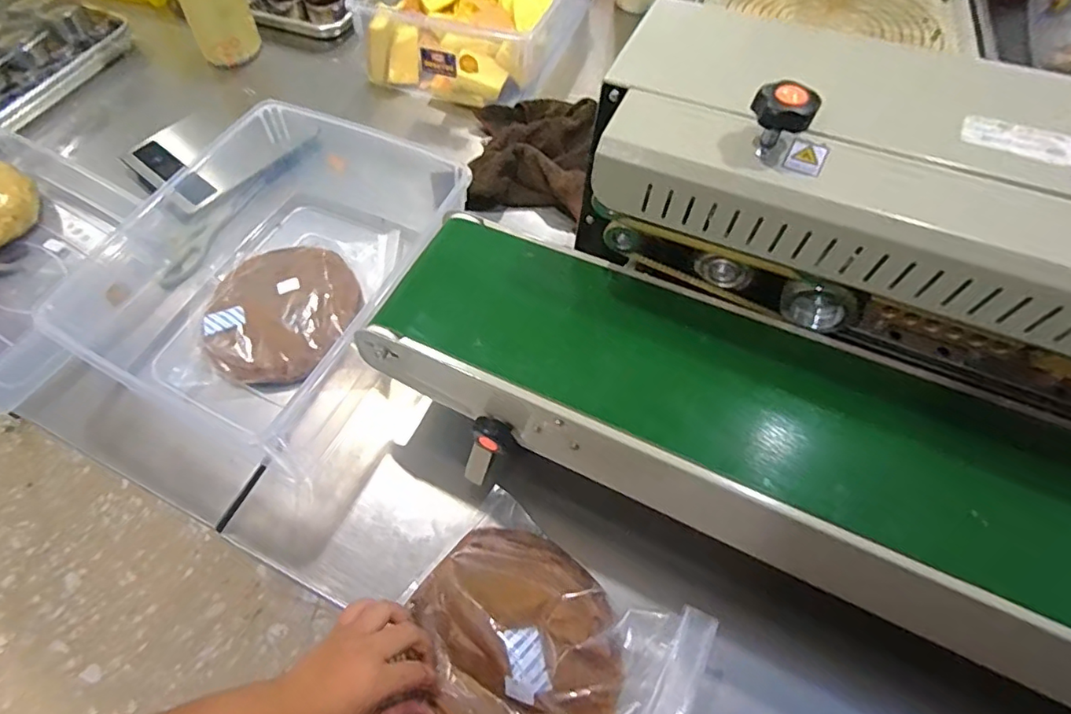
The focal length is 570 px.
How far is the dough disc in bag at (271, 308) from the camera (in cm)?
63.8
